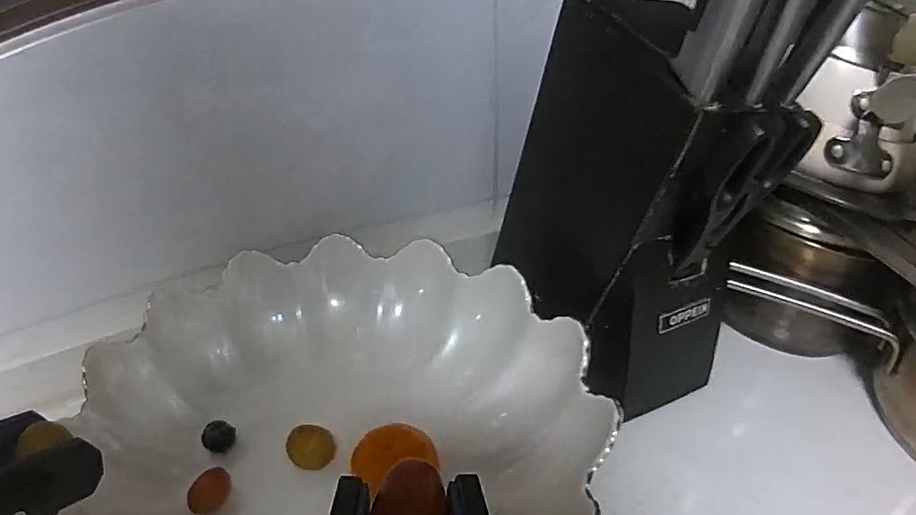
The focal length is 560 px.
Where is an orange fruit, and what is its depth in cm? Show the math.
Location: (390, 443)
Endpoints: (350, 470), (430, 439)
Apparent span = sqrt((430 - 350)**2 + (470 - 439)**2) = 86 px
True span ~ 4.3 cm
Distance = focal length * true span / apparent span = 560 * 4.3 / 86 = 28.0 cm
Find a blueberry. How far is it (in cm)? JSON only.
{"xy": [219, 435], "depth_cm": 30.7}
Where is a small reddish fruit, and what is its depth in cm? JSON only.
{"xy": [210, 490], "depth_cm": 27.6}
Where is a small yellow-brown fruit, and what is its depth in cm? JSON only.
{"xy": [309, 444], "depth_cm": 29.1}
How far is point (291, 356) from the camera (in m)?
0.36
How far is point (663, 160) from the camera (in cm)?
21.6
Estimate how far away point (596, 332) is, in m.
0.31
